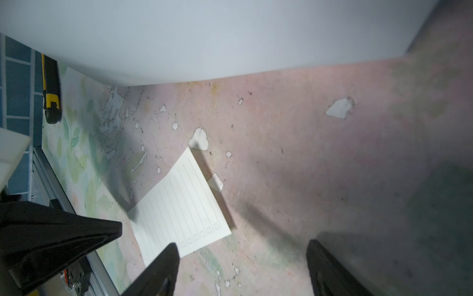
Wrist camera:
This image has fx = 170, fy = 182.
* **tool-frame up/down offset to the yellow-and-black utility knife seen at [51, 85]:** up: 5.5 cm
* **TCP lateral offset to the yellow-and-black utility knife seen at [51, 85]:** left: 35.6 cm
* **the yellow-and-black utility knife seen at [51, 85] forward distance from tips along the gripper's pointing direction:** 26.8 cm
